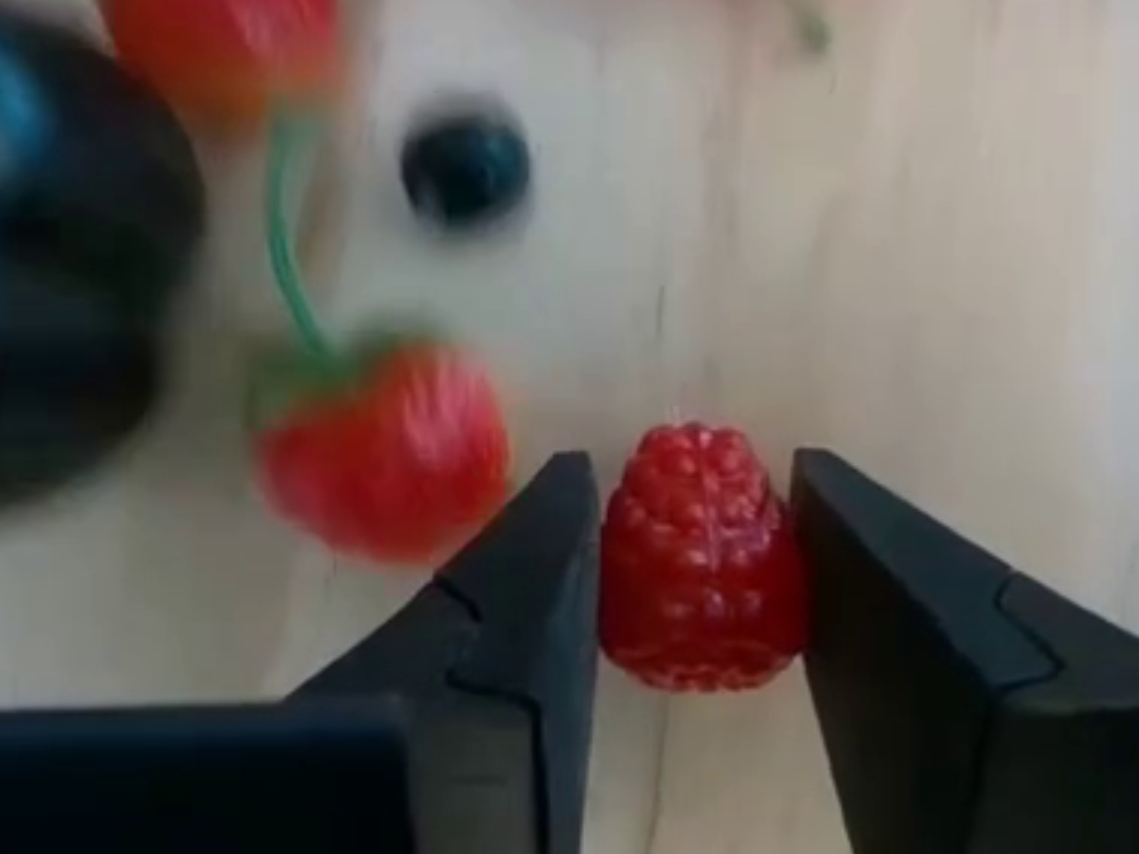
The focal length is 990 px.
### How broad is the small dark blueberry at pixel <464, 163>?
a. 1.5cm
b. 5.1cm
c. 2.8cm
a

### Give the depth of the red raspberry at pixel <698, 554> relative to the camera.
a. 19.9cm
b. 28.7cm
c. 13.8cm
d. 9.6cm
d

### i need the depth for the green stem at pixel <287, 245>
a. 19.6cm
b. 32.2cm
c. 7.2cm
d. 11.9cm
d

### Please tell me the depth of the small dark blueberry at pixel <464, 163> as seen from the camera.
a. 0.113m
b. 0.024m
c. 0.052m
a

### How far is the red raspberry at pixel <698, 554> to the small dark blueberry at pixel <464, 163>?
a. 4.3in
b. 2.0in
b

